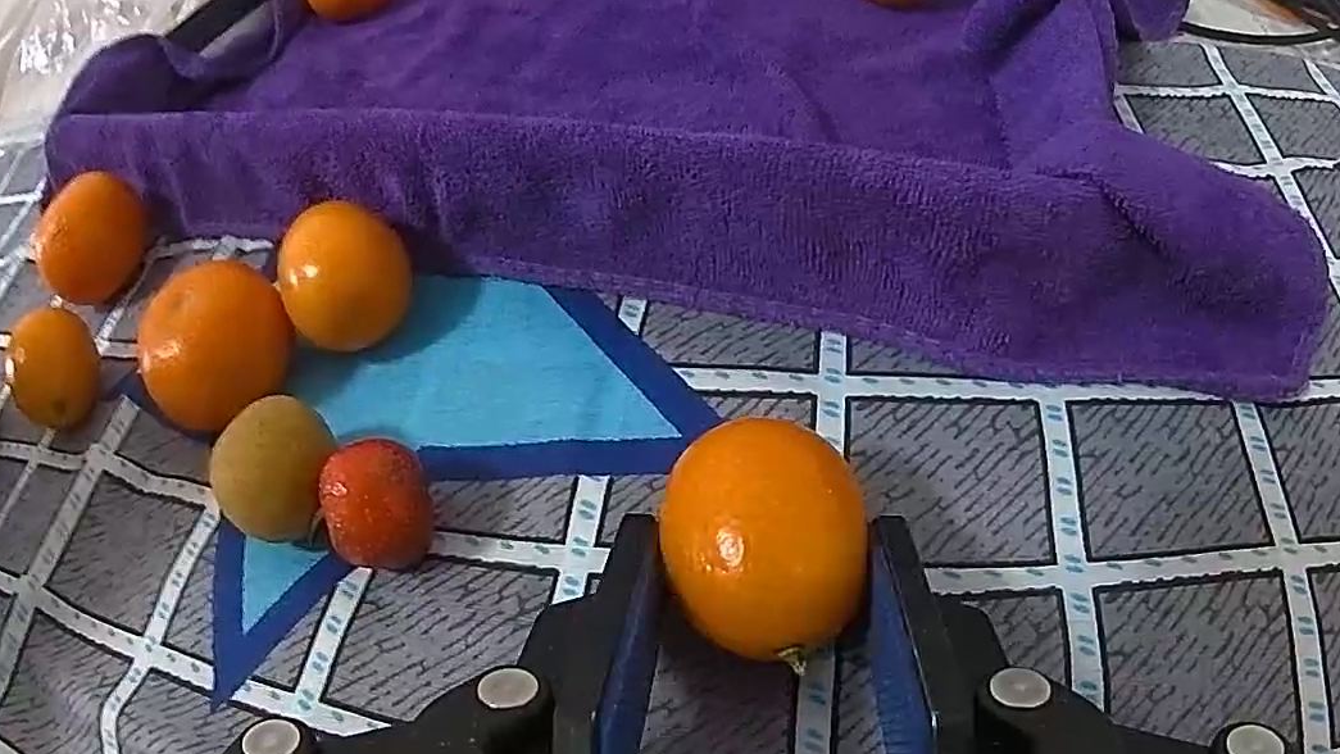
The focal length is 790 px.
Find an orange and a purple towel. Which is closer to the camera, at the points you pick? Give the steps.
Orange: at (764, 527), depth ≈ 10.1 cm
Purple towel: at (616, 76), depth ≈ 22.2 cm
Depths: 10.1 < 22.2
Answer: orange
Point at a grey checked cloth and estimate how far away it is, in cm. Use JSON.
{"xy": [1149, 544], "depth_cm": 12.2}
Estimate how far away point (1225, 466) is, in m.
0.131
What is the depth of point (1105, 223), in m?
0.131
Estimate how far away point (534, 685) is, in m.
0.074
